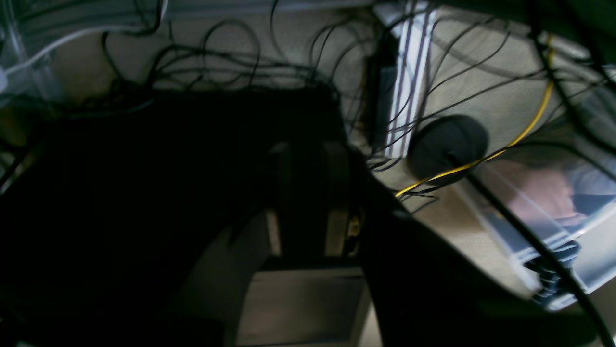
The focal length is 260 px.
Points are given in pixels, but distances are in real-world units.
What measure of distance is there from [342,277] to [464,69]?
0.565 m

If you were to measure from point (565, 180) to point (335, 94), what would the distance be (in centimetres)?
59.7

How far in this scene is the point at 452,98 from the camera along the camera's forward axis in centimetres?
62.0

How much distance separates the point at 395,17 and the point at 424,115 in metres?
0.241

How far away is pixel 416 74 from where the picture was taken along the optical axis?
1.849 feet

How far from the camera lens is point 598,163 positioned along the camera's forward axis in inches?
23.98

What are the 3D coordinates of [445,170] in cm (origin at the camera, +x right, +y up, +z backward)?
(34.9, 1.6, -68.8)

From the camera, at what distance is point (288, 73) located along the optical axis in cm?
56.4

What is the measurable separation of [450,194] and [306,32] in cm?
57.6

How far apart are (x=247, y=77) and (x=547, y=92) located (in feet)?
2.284

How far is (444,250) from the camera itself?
0.208 ft

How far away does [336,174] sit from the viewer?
93mm

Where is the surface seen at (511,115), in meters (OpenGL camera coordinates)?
(0.489, 0.149, -0.641)

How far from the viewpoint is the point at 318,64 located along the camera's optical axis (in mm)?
554

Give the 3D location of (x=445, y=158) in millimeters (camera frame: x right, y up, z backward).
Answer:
(350, 47, -688)

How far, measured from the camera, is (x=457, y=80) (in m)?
0.597

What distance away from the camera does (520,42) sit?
552 millimetres

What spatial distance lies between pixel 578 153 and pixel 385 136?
0.485 meters
